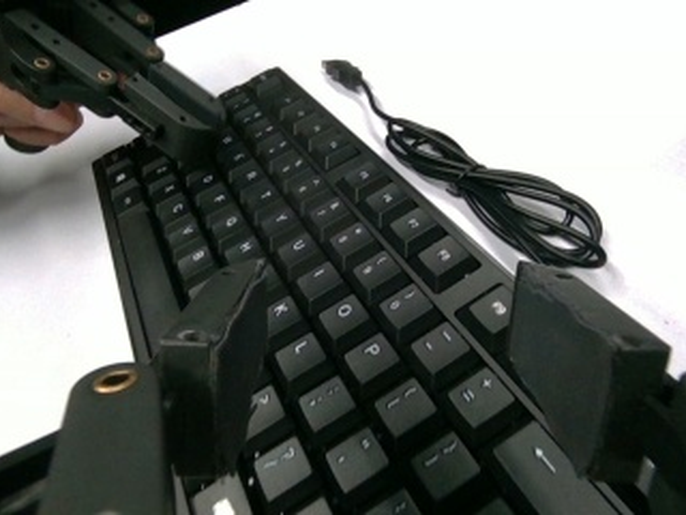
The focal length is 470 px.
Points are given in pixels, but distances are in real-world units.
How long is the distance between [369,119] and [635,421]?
0.746 ft

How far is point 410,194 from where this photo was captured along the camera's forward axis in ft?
0.63

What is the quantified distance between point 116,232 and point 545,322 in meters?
0.21

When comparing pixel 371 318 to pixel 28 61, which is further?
pixel 28 61

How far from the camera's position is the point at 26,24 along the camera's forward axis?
19.7 centimetres

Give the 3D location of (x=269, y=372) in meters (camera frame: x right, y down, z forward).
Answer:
(-0.024, 0.038, 0.153)

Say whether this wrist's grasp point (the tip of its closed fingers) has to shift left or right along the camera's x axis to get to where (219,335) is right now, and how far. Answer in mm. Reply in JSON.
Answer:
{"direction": "left", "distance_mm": 27}

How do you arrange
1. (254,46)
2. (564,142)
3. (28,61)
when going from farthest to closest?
(254,46)
(564,142)
(28,61)

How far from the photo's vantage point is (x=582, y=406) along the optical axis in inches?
2.89

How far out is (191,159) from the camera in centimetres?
22.9

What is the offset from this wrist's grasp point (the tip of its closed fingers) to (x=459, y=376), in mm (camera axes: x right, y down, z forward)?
(26, 29, 26)

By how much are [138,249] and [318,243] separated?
0.279 ft

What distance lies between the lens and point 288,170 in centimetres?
21.7

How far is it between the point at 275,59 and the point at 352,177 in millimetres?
187

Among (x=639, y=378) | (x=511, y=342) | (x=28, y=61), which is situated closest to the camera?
(x=639, y=378)

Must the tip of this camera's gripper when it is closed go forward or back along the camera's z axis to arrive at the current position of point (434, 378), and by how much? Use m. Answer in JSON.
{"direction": "forward", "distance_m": 0.024}

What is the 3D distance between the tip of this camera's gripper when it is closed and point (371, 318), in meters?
0.05

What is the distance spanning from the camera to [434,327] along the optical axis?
151mm

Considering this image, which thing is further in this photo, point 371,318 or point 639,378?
point 371,318

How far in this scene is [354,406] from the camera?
137mm

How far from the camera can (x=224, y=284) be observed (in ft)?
0.28

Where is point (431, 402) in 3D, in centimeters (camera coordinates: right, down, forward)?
(2.5, 4.1, 13.2)

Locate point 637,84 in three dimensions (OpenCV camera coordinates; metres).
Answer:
(0.150, -0.088, 0.236)

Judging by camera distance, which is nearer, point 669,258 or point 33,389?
point 669,258

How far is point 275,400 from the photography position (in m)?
0.14

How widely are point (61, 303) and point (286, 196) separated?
0.12 m

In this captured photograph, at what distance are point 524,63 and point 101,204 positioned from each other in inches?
9.80
